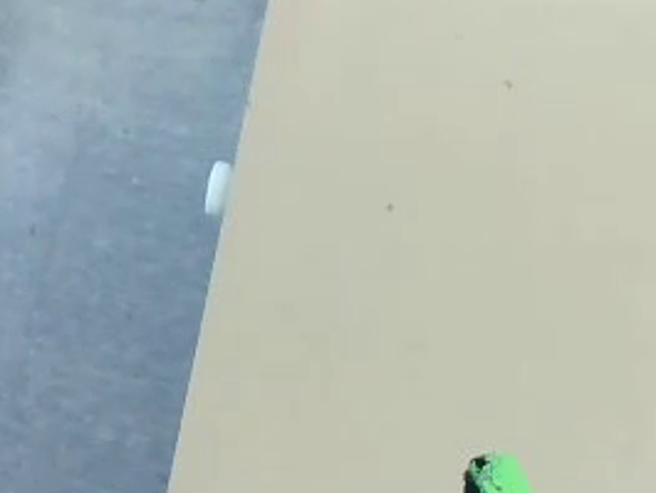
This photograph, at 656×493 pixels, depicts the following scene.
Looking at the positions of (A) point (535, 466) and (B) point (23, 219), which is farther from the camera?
(B) point (23, 219)

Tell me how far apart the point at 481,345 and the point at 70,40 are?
3.844 ft

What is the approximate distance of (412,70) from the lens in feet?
1.471

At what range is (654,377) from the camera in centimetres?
41.7

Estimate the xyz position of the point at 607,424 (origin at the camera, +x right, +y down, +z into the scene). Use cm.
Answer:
(13.3, 8.4, 40.7)

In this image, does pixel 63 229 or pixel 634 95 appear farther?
pixel 63 229

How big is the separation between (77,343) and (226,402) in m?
0.927

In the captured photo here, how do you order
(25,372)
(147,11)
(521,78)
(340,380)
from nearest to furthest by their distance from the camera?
(340,380)
(521,78)
(25,372)
(147,11)

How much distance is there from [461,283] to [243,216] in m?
0.106

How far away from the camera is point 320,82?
1.438ft

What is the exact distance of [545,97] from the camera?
456mm

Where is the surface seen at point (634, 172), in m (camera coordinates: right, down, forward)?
(0.161, -0.039, 0.451)

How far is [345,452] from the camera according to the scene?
38.6 centimetres

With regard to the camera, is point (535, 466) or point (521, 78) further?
point (521, 78)

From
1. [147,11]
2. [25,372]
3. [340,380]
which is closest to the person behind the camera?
[340,380]

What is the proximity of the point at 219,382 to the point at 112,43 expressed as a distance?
1136 mm

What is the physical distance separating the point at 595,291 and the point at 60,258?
1.010 m

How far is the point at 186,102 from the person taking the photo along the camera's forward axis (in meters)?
1.392

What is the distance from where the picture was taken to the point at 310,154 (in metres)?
0.426

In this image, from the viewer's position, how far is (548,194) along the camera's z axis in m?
0.438

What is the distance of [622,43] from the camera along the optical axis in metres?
0.474

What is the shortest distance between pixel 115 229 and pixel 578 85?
965 mm

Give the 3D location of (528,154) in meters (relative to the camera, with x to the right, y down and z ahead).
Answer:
(0.101, -0.046, 0.444)
